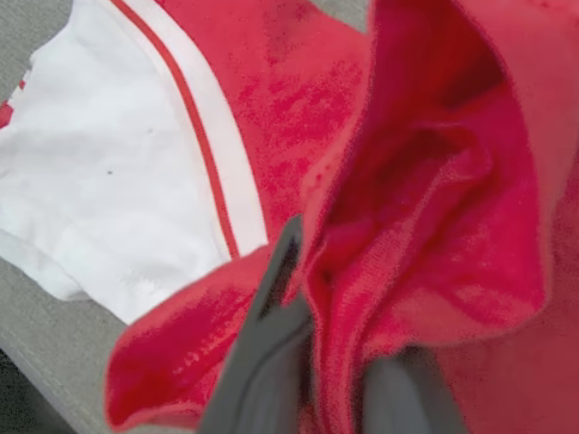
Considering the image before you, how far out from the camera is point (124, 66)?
24.7 centimetres

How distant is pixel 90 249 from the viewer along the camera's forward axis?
0.778 ft

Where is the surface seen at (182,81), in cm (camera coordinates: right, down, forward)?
(-4.3, -5.4, 23.3)

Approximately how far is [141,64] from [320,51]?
76mm

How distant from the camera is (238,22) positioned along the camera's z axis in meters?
0.228

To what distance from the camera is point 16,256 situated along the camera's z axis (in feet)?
0.833

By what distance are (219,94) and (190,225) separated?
0.052 metres

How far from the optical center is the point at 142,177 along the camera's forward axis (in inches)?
9.33

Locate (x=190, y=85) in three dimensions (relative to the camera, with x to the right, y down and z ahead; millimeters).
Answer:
(-39, -52, 232)

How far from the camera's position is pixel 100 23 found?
9.87 inches

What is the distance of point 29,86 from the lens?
0.848 feet

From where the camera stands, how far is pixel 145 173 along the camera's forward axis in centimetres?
23.7

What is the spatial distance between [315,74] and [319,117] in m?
0.019

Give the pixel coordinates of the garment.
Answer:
(468, 168)
